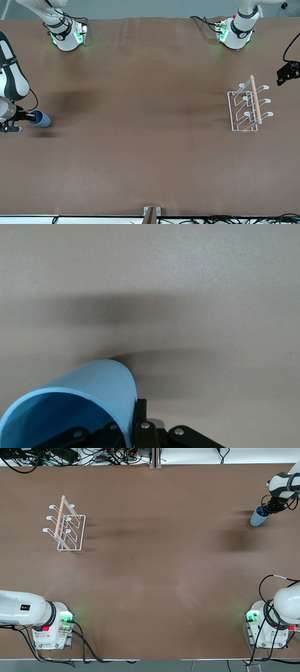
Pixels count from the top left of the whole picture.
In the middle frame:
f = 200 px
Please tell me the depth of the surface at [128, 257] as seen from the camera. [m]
0.180 metres
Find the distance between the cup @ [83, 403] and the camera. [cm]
19.2 centimetres
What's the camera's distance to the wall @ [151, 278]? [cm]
18.4 centimetres
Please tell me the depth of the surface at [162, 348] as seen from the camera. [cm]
20.1 centimetres
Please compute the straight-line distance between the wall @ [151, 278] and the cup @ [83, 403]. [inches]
5.3 inches
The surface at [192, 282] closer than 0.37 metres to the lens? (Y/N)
Y
